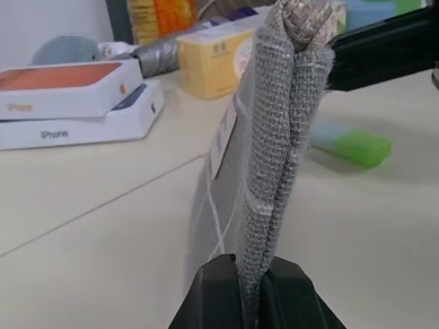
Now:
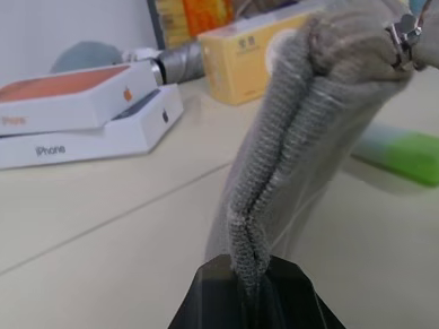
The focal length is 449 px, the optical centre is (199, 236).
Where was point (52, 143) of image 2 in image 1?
[56, 128]
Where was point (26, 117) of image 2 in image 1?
[33, 104]
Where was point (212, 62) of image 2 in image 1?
[189, 62]
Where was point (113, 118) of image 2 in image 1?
[112, 108]
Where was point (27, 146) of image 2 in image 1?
[33, 130]
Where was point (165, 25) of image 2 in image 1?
[135, 22]
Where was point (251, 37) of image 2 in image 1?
[223, 44]
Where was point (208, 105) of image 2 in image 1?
[184, 98]
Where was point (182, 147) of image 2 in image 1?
[171, 134]
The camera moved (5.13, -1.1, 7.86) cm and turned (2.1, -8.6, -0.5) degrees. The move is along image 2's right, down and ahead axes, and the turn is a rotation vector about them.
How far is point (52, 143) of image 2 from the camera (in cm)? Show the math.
Same point in image 1: (56, 128)
Lens distortion: small
Corrected for the turn = (56, 128) rotated by (-2.1, 8.6, 0.5) degrees = (129, 148)
Shift in x = 129 − 52 = 77 px
Pixels from centre = 129 − 199 = -70 px
Depth = (focal length × move right − pixels from centre × move ahead) / shift = (449 × 5.13 − (-70) × 7.86) / 77 = (2303.37 − (-550.2)) / 77 = 2853.57 / 77 = 37.1 cm
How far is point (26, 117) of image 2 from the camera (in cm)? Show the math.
Same point in image 1: (33, 104)
Lens distortion: small
Corrected for the turn = (33, 104) rotated by (-2.1, 8.6, 0.5) degrees = (108, 126)
Shift in x = 108 − 26 = 82 px
Pixels from centre = 108 − 199 = -91 px
Depth = (focal length × move right − pixels from centre × move ahead) / shift = (449 × 5.13 − (-91) × 7.86) / 82 = (2303.37 − (-715.26)) / 82 = 3018.63 / 82 = 36.8 cm
